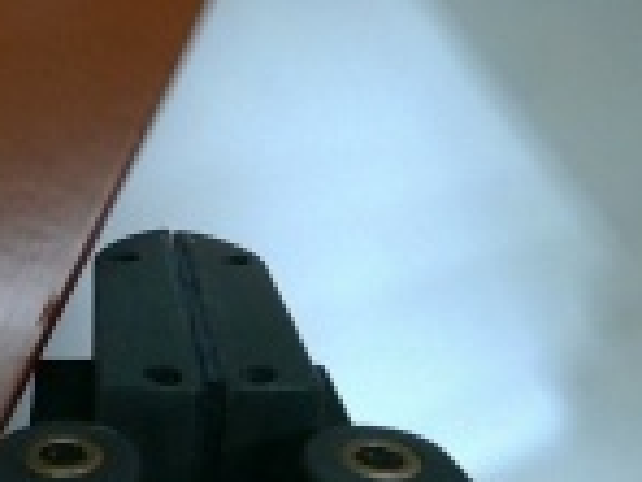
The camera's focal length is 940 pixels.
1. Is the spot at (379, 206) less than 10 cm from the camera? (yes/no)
no
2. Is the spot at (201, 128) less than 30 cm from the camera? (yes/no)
yes
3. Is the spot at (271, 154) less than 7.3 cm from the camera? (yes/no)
no
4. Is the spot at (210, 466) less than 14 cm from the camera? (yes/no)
yes
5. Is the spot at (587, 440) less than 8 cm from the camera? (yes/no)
no
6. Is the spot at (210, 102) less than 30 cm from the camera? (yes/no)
yes
